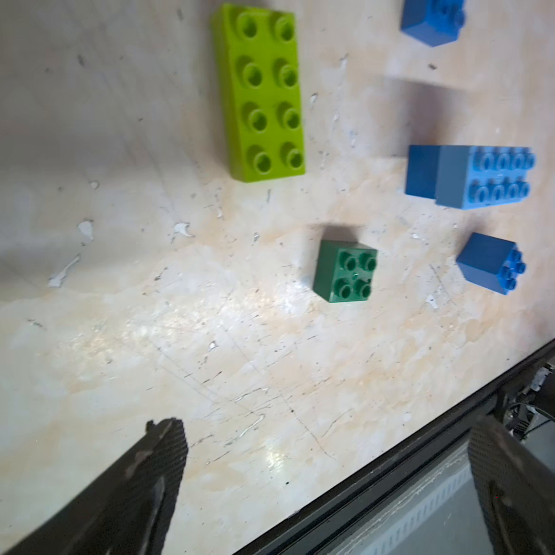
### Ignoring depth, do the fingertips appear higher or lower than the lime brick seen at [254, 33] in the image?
Lower

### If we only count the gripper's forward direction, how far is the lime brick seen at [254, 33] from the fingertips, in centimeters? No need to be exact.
9

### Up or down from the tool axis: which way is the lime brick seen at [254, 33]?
up

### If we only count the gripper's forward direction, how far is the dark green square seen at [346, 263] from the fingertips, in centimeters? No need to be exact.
10

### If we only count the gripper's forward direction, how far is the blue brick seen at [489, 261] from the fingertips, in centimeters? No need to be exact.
17

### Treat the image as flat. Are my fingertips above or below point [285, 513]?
Above

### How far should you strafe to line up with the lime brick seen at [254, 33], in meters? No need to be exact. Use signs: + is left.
0.03

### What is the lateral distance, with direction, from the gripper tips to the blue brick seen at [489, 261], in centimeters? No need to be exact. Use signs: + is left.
-14

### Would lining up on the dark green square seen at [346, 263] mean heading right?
Yes

